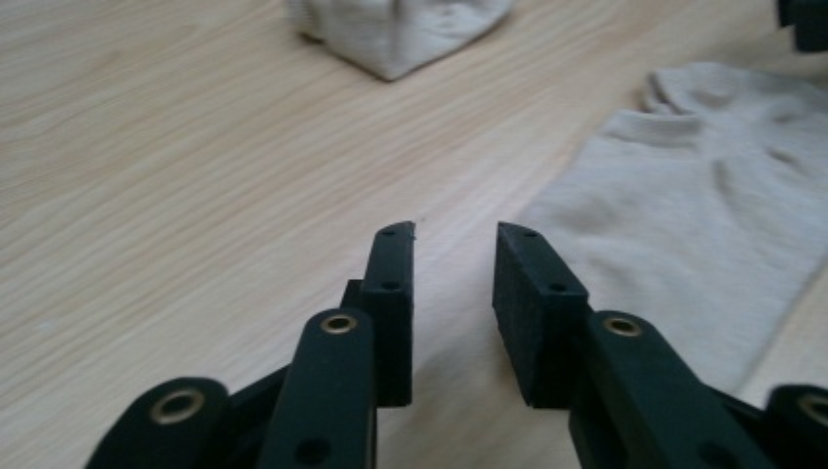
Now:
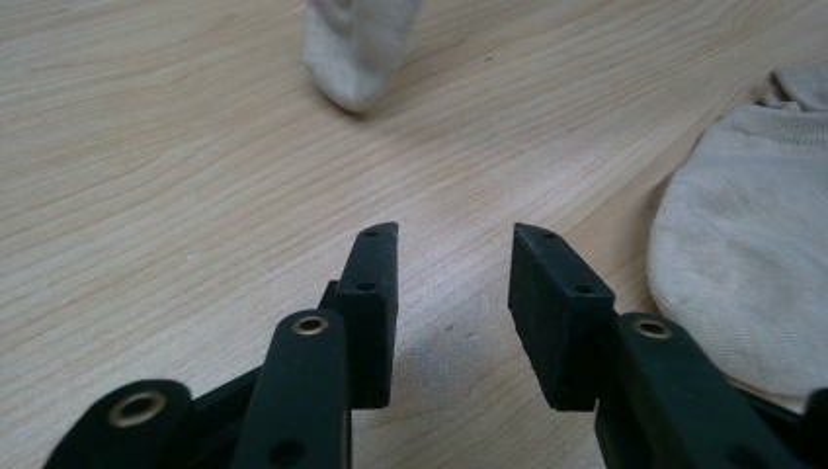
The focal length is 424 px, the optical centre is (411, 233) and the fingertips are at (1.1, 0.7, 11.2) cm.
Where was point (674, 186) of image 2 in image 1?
[532, 209]
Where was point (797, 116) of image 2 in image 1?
[668, 119]
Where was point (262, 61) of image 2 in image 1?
[143, 101]
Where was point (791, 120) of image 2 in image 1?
[662, 123]
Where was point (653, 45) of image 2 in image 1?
[544, 50]
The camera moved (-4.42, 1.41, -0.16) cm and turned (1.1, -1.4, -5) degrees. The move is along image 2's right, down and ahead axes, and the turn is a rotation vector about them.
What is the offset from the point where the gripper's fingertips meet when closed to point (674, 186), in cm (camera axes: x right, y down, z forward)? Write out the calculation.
Match in image 1: (532, 209)
Lens distortion: small
Without the rotation = (532, 209) rotated by (-1.1, 1.4, 5) degrees = (544, 228)
Parallax in x = 544 - 674 = -130 px
Pixels from centre = 544 - 411 = 133 px
Depth = (focal length · move right - pixels from centre · move ahead) / parallax = (424 · (-4.42) - 133 · (-0.16)) / (-130) = (-1874.08 - (-21.28)) / (-130) = -1852.8 / (-130) = 14.3 cm
Right of the camera = (x - centre x) · depth / focal length = (674 - 411) · 14.3 / 424 = 8.9 cm
Down from the camera = (y - centre y) · depth / focal length = (186 - 233) · 14.3 / 424 = -1.6 cm
Offset = (right, down, depth) - fingertips = (8.9, -1.6, 14.3) - (1.1, 0.7, 11.2) = (7.8, -2.3, 3.1) cm
Would closing now pinch that exact spot? no
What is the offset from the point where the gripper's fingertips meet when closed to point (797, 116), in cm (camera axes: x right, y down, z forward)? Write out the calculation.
Match in image 1: (668, 119)
Lens distortion: small
Without the rotation = (668, 119) rotated by (-1.1, 1.4, 5) degrees = (690, 149)
Parallax in x = 690 - 797 = -107 px
Pixels from centre = 690 - 411 = 279 px
Depth = (focal length · move right - pixels from centre · move ahead) / parallax = (424 · (-4.42) - 279 · (-0.16)) / (-107) = (-1874.08 - (-44.64)) / (-107) = -1829.44 / (-107) = 17.1 cm
Right of the camera ≈ 15.7 cm
Down from the camera ≈ -4.8 cm
Offset = (right, down, depth) - fingertips = (15.7, -4.8, 17.1) - (1.1, 0.7, 11.2) = (14.6, -5.5, 5.9) cm
Would closing now pinch that exact spot? no
